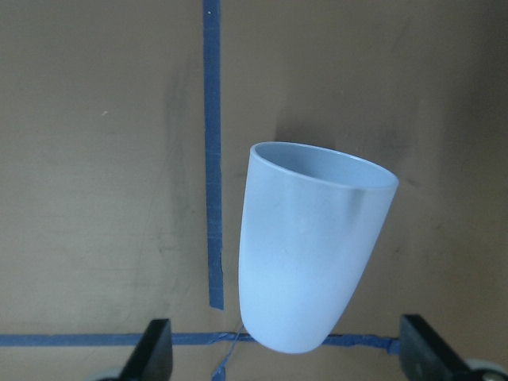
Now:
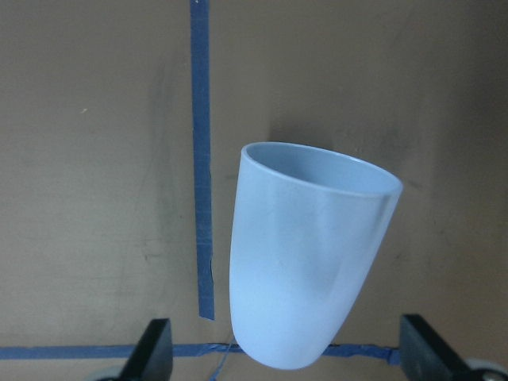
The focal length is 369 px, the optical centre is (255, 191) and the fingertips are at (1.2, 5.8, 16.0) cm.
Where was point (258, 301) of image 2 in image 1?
[265, 287]
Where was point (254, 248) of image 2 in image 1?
[263, 238]
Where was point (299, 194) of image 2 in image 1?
[304, 188]
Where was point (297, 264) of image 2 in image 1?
[301, 253]
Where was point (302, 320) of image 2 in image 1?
[306, 305]
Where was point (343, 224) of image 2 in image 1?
[343, 215]
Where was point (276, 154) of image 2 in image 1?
[283, 152]
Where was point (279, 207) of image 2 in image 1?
[285, 200]
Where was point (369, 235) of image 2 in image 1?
[367, 226]
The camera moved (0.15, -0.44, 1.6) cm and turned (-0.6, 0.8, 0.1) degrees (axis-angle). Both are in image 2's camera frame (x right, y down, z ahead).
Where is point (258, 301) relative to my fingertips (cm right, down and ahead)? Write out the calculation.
In image 1: (265, 287)
Lens distortion: small
Corrected for the turn = (265, 287) rotated by (0.6, -0.8, -0.1) degrees = (260, 283)
Disparity in y = 283 - 301 = -18 px
Pixels from centre = 283 - 191 = 92 px
Depth = (focal length × move down - pixels from centre × move ahead) / disparity = (369 × (-0.44) - 92 × 1.6) / (-18) = (-162.36 - 147.2) / (-18) = -309.56 / (-18) = 17.2 cm
Right of the camera = (x - centre x) × depth / focal length = (258 - 255) × 17.2 / 369 = 0.1 cm
Down from the camera = (y - centre y) × depth / focal length = (301 - 191) × 17.2 / 369 = 5.1 cm
From the fingertips = (right, down, depth) - fingertips = (0.1, 5.1, 17.2) - (1.2, 5.8, 16.0) = (-1.1, -0.7, 1.2) cm
Between the fingers? maybe
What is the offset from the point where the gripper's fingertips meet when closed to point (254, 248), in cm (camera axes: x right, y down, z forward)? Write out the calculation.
In image 1: (263, 238)
Lens distortion: small
Corrected for the turn = (263, 238) rotated by (0.6, -0.8, -0.1) degrees = (258, 234)
Disparity in y = 234 - 248 = -14 px
Pixels from centre = 234 - 191 = 43 px
Depth = (focal length × move down - pixels from centre × move ahead) / disparity = (369 × (-0.44) - 43 × 1.6) / (-14) = (-162.36 - 68.8) / (-14) = -231.16 / (-14) = 16.5 cm
Right of the camera = (x - centre x) × depth / focal length = (254 - 255) × 16.5 / 369 = 0.0 cm
Down from the camera = (y - centre y) × depth / focal length = (248 - 191) × 16.5 / 369 = 2.5 cm
From the fingertips = (right, down, depth) - fingertips = (0.0, 2.5, 16.5) - (1.2, 5.8, 16.0) = (-1.2, -3.3, 0.5) cm
Between the fingers? no
